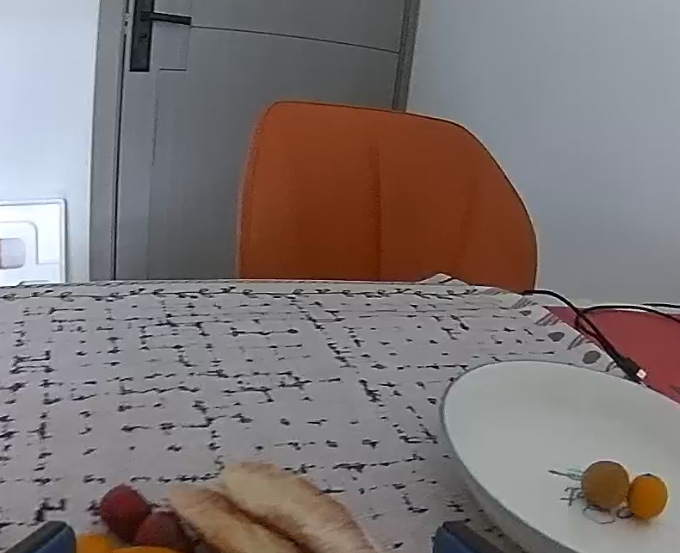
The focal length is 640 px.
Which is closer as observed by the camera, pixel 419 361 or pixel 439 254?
pixel 419 361

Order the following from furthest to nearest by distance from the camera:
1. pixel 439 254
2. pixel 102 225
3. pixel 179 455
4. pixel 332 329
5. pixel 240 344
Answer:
pixel 102 225 → pixel 439 254 → pixel 332 329 → pixel 240 344 → pixel 179 455

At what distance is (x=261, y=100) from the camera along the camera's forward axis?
174.2 cm

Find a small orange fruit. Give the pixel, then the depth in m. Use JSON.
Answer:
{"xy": [648, 495], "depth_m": 0.303}

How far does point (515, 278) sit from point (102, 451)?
74.8 centimetres

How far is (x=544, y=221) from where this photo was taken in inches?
53.27

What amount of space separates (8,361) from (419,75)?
5.417ft

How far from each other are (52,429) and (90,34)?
1486 mm

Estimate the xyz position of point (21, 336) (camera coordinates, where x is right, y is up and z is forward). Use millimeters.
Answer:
(-226, -38, 415)

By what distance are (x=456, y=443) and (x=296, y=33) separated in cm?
161.8

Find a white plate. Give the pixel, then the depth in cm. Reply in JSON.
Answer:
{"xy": [522, 406], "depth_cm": 38.2}

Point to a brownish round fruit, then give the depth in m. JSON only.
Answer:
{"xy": [605, 480], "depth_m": 0.313}

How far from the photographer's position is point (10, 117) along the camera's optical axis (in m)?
1.497

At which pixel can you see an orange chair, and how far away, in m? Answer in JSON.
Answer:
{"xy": [386, 201], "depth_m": 0.928}

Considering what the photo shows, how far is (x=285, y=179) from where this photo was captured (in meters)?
0.791

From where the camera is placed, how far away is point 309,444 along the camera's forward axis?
341 mm

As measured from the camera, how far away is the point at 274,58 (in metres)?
1.717

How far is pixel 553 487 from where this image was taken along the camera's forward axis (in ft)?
1.090

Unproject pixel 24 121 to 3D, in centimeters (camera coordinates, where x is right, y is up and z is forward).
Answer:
(-81.0, 43.8, 151.4)

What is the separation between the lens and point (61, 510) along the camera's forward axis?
0.253 m

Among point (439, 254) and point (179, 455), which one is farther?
point (439, 254)
